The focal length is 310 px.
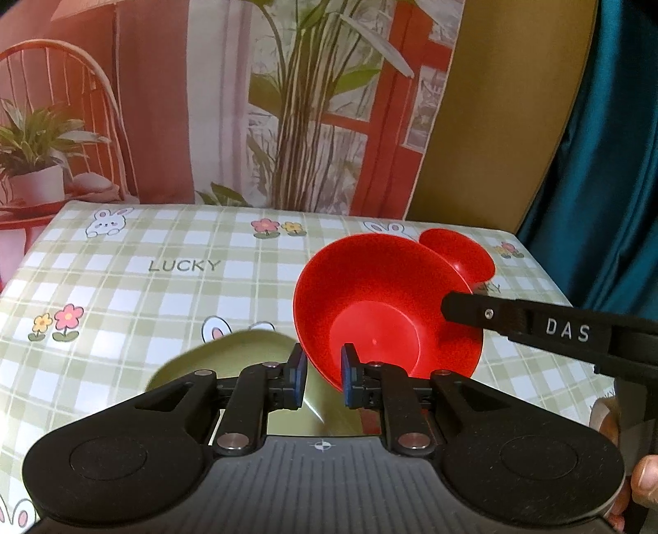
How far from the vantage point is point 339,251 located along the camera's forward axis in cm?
19.3

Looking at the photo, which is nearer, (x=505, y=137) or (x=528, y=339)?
(x=528, y=339)

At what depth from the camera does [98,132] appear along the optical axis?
13.80 inches

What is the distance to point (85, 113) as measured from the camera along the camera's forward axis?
316mm

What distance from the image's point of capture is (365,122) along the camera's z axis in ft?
1.42

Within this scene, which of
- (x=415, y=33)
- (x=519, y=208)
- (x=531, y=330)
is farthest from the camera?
(x=519, y=208)

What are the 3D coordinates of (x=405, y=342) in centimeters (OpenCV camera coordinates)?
(5.5, 4.4, 19.9)

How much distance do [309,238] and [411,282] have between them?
25.4 cm

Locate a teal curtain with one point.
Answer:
[617, 144]

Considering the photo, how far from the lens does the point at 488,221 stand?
23.38 inches

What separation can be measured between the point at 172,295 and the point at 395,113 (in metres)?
0.41

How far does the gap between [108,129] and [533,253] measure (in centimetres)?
86.8

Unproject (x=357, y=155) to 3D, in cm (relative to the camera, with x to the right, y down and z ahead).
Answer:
(5.4, -19.6, 46.9)

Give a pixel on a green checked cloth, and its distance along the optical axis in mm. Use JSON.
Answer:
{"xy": [144, 296], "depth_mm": 301}

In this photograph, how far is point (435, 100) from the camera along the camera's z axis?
1.334 ft

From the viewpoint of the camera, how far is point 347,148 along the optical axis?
1.508 ft

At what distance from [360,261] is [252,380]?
4.99 inches

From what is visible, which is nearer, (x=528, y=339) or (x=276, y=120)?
(x=528, y=339)

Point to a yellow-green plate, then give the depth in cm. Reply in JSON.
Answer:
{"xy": [230, 362], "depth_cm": 23.8}

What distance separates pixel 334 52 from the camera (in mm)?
345

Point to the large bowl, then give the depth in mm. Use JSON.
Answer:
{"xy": [465, 255], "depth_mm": 421}
